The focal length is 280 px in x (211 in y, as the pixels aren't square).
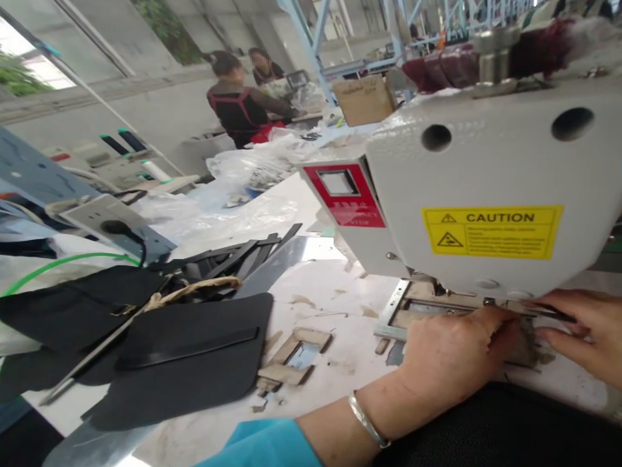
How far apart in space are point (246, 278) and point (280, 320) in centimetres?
16.7

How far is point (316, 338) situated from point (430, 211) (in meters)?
0.261

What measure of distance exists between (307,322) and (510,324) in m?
0.241

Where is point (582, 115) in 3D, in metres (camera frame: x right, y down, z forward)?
(0.089, -0.054, 0.080)

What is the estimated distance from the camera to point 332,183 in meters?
0.161

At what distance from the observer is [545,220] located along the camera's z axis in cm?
10.2

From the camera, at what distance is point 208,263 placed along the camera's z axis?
62.5 cm

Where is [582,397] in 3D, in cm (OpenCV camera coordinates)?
(20.8, 17.0, 14.6)

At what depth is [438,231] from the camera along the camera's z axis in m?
0.141

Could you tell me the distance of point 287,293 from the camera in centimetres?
41.6

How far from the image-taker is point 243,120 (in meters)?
2.569

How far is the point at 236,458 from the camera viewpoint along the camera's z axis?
178 millimetres

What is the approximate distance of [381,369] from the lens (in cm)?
24.9

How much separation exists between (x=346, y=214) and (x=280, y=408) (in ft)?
0.862

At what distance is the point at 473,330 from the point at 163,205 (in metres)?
1.184

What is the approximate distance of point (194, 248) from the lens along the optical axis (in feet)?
2.401

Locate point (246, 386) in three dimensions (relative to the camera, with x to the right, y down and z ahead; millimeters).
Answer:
(-68, 217, 299)
